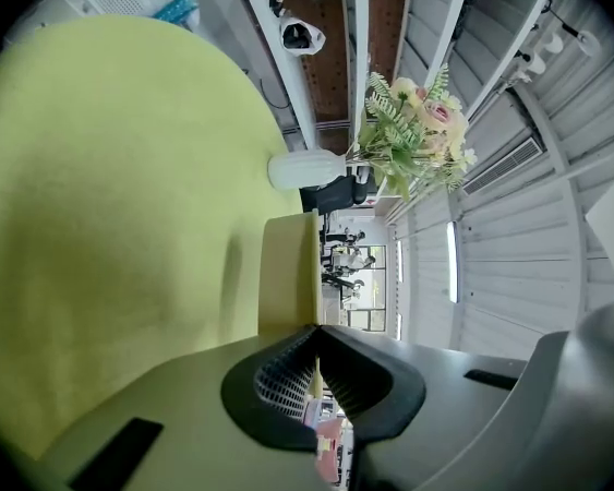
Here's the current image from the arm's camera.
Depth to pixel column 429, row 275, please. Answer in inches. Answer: Roughly 136.3 in from the viewpoint.
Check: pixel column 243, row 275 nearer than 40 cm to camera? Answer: Yes.
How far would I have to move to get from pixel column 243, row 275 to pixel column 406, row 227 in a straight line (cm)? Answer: Somewhere around 525.8 cm.
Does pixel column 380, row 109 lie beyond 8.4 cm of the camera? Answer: Yes.
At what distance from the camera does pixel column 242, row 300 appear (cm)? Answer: Estimated at 19.3 cm.
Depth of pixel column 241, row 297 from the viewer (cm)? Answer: The depth is 19.1 cm.
